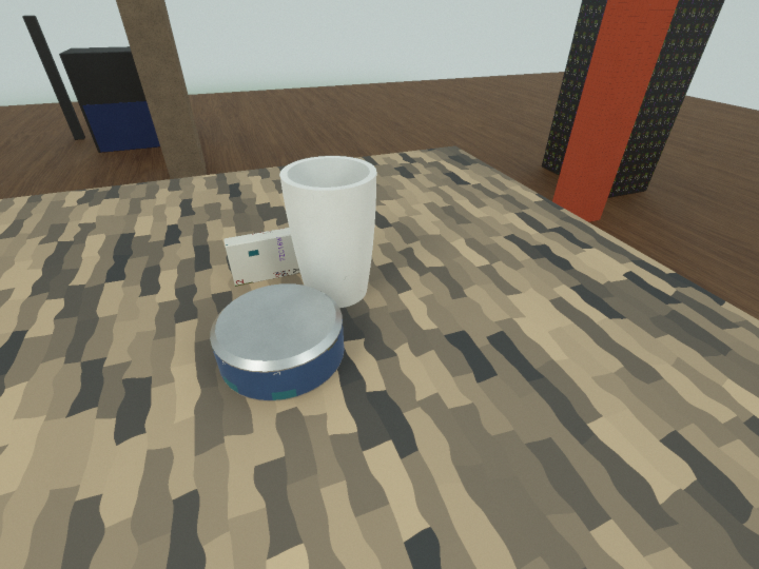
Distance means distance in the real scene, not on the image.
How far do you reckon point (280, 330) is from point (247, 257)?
~4.4 inches

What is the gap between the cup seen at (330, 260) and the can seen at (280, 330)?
~0.5 inches

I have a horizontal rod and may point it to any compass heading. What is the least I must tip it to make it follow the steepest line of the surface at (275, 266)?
~90°

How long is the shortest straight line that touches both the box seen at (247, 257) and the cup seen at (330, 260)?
~0.4 inches

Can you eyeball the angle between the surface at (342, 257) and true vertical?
~5°

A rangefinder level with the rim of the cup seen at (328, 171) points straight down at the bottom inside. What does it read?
~4.0 inches

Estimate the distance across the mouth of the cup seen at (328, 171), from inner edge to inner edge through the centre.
~2.3 inches

